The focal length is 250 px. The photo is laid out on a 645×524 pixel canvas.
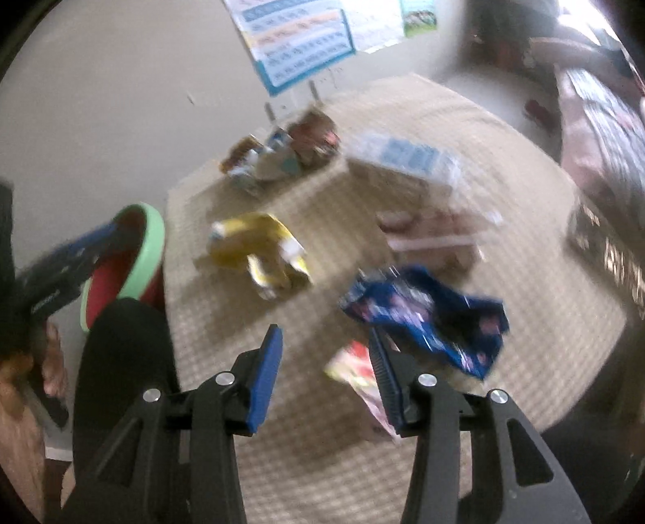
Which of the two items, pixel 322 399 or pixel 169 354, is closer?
pixel 322 399

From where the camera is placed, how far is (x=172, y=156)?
1.609 feet

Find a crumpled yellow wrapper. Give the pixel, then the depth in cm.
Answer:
[257, 253], 22.1 cm

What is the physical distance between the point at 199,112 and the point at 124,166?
221 mm

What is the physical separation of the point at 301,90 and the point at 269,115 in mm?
137

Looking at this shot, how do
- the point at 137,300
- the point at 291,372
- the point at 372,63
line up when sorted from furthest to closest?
the point at 372,63, the point at 137,300, the point at 291,372

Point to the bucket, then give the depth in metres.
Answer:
(147,249), 0.277 metres

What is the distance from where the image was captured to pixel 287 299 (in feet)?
0.73

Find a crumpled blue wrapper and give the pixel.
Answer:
[430,318]

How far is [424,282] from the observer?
17.9 centimetres

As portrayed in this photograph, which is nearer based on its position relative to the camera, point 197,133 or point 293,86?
point 197,133

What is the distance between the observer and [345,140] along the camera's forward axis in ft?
1.02

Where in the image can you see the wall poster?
[298, 37]

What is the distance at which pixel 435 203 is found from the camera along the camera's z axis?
0.22 meters

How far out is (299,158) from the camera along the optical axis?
282 mm

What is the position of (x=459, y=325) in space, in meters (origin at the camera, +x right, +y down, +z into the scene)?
(0.102, 0.046, 0.163)

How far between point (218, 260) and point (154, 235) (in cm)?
15.2

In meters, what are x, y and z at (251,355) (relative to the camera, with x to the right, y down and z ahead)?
(-0.028, 0.037, 0.092)

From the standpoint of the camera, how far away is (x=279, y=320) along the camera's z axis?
0.22m

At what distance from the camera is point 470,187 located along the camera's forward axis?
0.23 metres

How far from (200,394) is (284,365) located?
0.450 ft

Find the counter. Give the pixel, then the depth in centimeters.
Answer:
(405, 464), 13.3 centimeters
